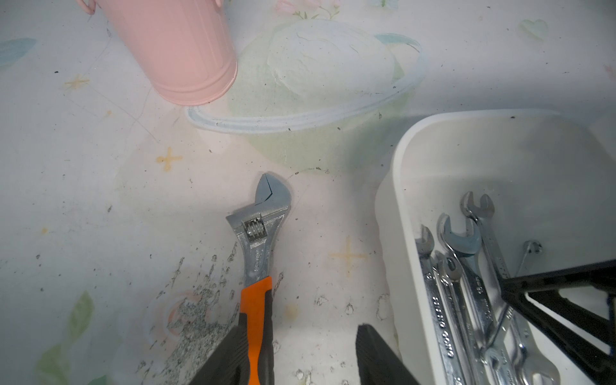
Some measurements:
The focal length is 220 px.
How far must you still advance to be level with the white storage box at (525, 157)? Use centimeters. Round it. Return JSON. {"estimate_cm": 12}
